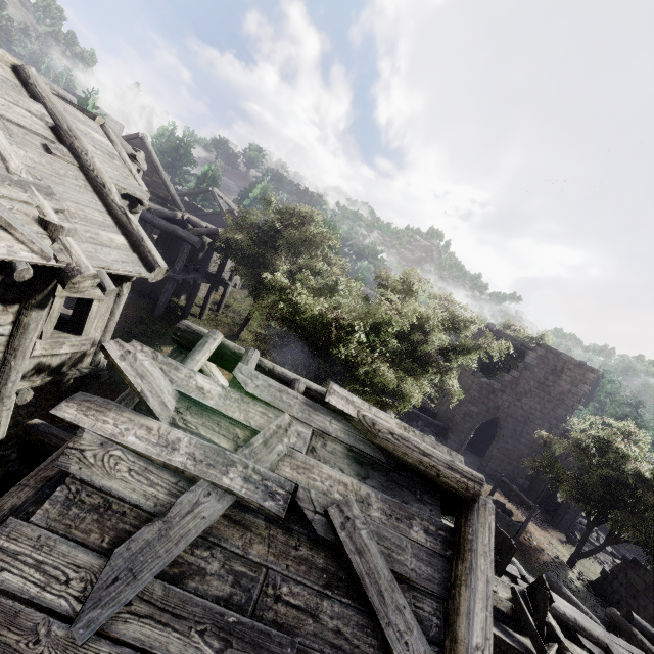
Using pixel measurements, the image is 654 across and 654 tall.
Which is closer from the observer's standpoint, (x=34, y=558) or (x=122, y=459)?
(x=34, y=558)

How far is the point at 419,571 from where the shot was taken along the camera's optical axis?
3631 mm

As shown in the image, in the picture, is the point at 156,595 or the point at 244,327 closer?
the point at 156,595

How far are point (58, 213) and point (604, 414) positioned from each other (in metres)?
40.7

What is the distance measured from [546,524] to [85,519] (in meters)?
28.5

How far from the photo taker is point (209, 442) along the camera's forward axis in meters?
3.66

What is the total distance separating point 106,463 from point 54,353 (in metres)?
5.41

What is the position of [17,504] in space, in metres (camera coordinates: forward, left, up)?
(3.23, 3.06, -1.75)

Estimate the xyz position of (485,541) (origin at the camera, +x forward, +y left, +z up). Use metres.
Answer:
(3.91, -1.90, -2.56)

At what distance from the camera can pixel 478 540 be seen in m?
3.90

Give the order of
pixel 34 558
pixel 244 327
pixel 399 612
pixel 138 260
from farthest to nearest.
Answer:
pixel 244 327 → pixel 138 260 → pixel 399 612 → pixel 34 558

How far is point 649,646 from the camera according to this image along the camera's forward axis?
9461mm

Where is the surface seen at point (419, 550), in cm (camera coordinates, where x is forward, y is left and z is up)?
(379, -107, -259)

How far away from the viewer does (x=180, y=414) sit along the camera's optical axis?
374cm

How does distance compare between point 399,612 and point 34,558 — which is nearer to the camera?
point 34,558

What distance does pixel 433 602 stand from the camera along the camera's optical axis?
11.5ft

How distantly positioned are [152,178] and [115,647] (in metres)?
23.2

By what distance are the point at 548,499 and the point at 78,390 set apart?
3223 cm

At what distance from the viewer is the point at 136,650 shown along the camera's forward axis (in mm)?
2420

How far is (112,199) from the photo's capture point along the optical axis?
7.89m

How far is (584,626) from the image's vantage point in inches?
328

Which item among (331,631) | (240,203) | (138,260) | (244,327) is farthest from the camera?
(240,203)

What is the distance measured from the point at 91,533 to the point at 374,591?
2.64m
